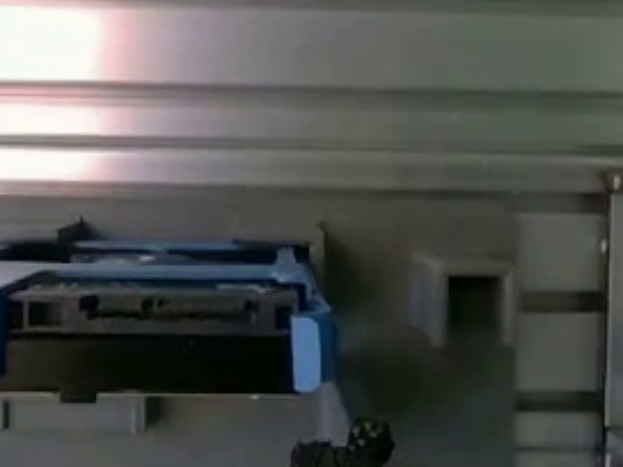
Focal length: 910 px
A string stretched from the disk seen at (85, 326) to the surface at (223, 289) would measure 34 millimeters.
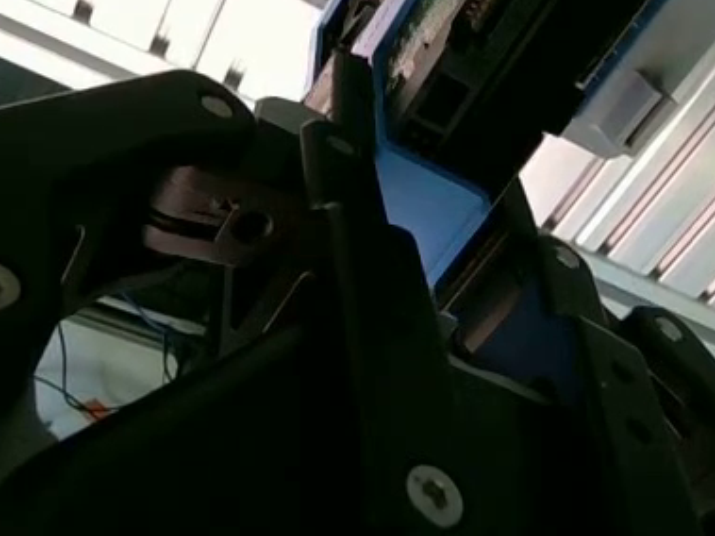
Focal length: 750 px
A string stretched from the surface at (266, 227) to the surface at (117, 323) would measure 1309 millimeters.
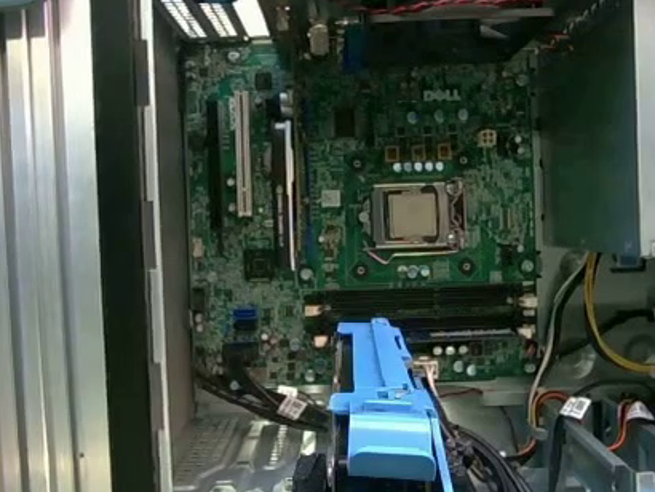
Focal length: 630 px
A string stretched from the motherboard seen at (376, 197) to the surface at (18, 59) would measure 279 millimeters.
